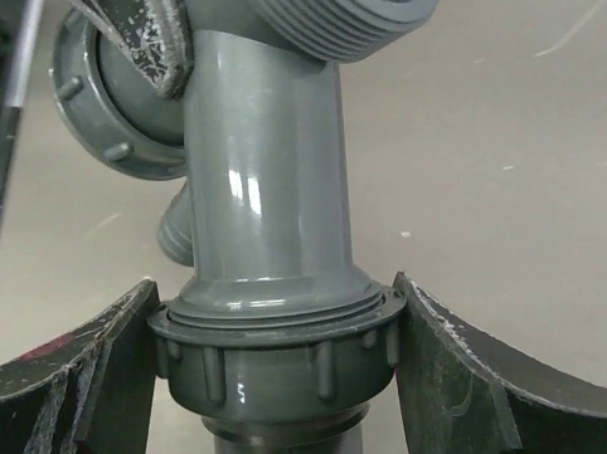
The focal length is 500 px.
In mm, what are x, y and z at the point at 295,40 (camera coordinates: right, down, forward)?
(-2, -39, 103)

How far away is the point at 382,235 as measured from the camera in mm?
361

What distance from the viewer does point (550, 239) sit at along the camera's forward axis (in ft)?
1.232

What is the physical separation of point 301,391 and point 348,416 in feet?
0.060

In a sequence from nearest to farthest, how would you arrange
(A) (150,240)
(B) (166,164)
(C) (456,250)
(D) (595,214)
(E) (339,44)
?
(E) (339,44) < (B) (166,164) < (A) (150,240) < (C) (456,250) < (D) (595,214)

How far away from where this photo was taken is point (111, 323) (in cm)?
10.5

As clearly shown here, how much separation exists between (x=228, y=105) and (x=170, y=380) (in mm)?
68

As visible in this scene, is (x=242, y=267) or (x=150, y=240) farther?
(x=150, y=240)

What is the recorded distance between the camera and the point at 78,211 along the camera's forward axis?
343 millimetres

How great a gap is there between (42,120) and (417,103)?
29.5cm

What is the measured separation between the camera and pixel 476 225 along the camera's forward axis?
373mm

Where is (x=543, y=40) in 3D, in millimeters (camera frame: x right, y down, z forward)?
(219, -170, 449)

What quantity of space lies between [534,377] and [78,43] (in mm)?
149

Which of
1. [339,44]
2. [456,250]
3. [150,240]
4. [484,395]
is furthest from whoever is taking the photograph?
[456,250]

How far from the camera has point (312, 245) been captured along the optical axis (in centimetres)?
11.6

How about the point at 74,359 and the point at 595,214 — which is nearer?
the point at 74,359

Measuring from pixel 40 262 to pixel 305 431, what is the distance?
0.916 feet

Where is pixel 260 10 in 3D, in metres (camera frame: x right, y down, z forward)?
(-0.009, -0.044, 0.100)

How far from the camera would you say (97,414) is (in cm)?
8.6

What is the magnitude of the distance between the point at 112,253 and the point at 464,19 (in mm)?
364

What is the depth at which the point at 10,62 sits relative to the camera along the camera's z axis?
372 millimetres

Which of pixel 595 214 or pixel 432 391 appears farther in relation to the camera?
pixel 595 214

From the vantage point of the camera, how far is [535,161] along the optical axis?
1.312 feet
